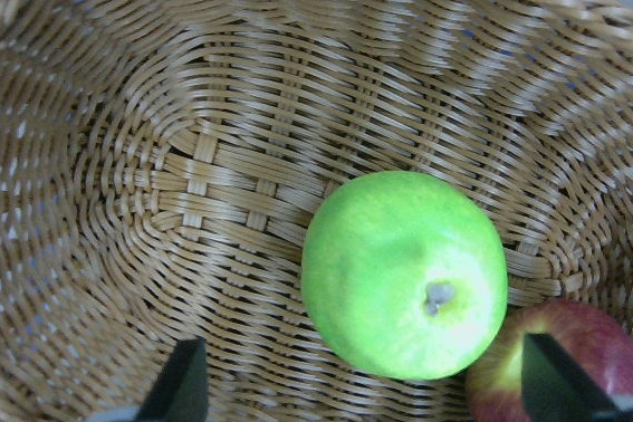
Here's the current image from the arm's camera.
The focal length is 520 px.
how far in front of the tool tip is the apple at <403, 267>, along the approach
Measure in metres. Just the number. 0.022
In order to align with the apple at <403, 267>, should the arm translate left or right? right
